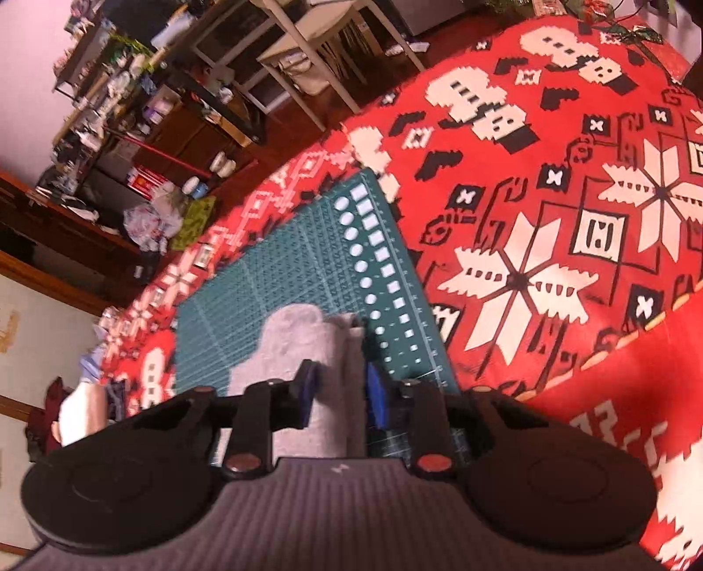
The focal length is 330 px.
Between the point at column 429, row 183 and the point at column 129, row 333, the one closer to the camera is the point at column 429, row 183.
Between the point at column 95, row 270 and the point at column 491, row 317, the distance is 293 centimeters.
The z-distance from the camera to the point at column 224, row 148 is 158 centimeters.
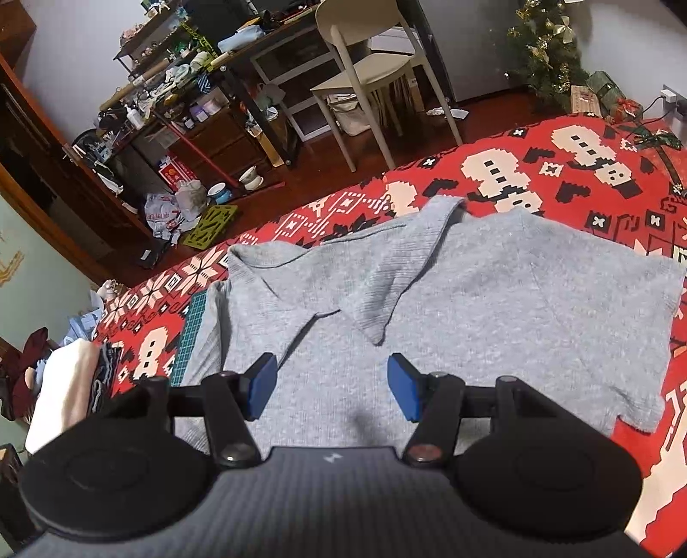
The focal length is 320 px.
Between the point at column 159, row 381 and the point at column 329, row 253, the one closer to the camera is the point at column 159, row 381.
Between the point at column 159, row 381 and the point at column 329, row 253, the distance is 24 centimeters.
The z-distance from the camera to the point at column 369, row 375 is 23 centimeters.
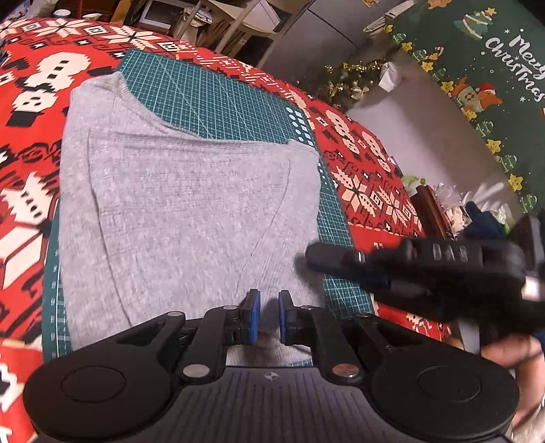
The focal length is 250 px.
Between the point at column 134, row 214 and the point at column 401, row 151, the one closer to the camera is the point at column 134, row 214.
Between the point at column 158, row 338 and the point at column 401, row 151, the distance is 146 centimeters.
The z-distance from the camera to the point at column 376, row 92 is 132 centimeters.
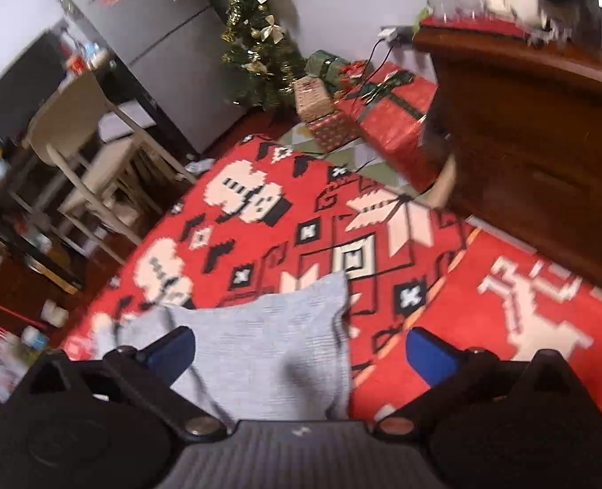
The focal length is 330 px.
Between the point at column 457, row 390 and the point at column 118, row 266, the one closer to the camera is the point at column 457, row 390.
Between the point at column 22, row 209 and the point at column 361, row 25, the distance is 187 centimeters.
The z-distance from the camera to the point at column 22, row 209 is 134 centimeters.
